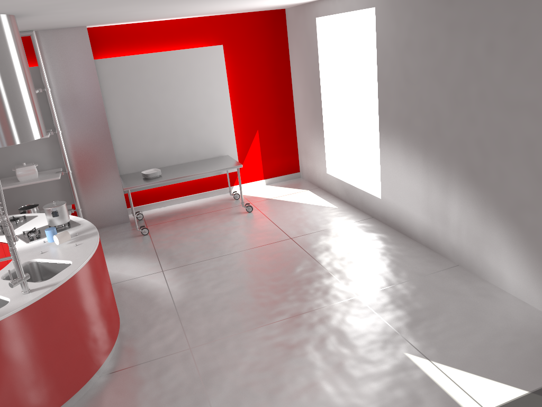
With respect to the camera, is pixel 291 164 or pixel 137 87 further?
pixel 291 164

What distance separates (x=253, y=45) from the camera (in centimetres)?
691

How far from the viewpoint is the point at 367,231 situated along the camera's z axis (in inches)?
214

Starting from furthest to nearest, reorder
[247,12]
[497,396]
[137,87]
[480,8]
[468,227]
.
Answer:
[247,12] → [137,87] → [468,227] → [480,8] → [497,396]

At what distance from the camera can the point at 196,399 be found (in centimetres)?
315

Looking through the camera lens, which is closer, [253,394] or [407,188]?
[253,394]

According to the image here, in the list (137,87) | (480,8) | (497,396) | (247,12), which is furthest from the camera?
(247,12)

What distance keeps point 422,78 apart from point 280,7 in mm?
2966

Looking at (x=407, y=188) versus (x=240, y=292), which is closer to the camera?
(x=240, y=292)

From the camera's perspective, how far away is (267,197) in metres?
6.97

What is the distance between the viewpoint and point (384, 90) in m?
5.00

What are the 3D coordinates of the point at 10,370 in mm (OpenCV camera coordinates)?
(-1548, 992, 2788)

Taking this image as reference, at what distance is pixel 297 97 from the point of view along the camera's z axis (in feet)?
23.7

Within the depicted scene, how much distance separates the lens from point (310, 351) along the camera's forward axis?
3.50 m

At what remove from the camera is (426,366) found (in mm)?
3207

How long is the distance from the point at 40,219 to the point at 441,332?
11.8 feet

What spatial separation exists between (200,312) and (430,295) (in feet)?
6.57

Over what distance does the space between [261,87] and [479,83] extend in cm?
392

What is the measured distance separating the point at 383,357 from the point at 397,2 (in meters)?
3.26

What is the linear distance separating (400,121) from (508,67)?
4.77ft

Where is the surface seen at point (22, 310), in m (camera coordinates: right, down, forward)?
(-1.49, 0.64, 2.81)

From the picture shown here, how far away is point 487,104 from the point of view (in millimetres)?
3726

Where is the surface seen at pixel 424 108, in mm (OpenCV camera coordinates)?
(1454, -901, 4453)
